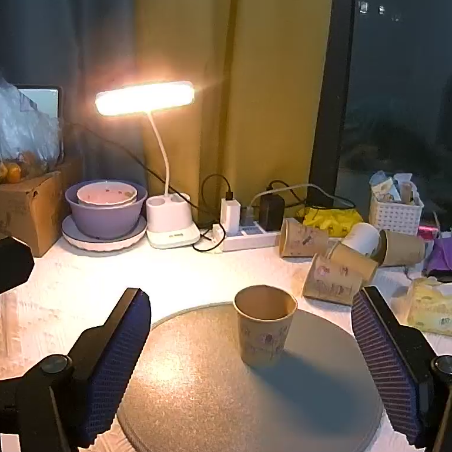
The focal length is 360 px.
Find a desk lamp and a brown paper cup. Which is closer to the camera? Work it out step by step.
Desk lamp: pixel (172, 226), depth ≈ 70.5 cm
Brown paper cup: pixel (263, 308), depth ≈ 42.9 cm
Comparison: 42.9 < 70.5
Closer to the camera: brown paper cup
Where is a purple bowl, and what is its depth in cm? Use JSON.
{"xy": [103, 223], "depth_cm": 62.8}
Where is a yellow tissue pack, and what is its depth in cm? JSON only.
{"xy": [439, 308], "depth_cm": 44.8}
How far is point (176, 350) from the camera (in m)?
0.418
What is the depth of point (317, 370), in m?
0.400
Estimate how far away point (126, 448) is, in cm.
27.5
